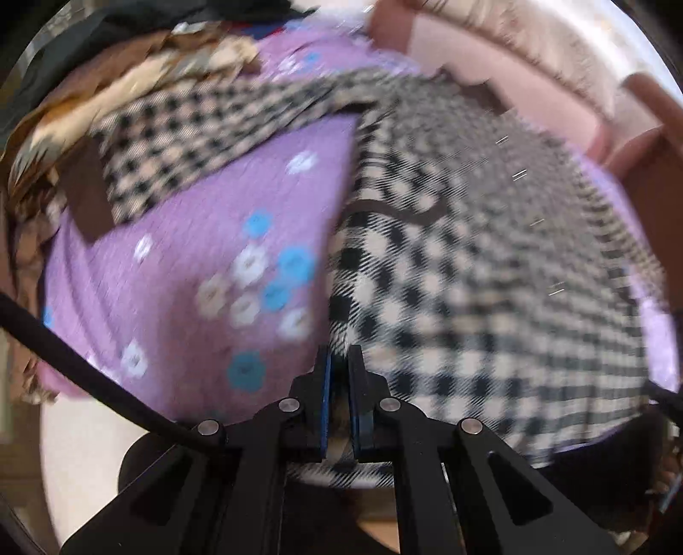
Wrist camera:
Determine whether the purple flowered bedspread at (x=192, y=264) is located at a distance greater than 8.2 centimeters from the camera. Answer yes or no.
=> Yes
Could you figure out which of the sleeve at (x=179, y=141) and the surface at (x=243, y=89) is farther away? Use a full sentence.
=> Of the two, the sleeve at (x=179, y=141) and the surface at (x=243, y=89), the farther is the surface at (x=243, y=89).
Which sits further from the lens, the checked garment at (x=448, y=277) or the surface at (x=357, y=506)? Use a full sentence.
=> From the camera's viewpoint, the farther of the surface at (x=357, y=506) and the checked garment at (x=448, y=277) is the checked garment at (x=448, y=277).
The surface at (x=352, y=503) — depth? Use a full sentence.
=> The surface at (x=352, y=503) has a depth from the camera of 11.0 centimeters.
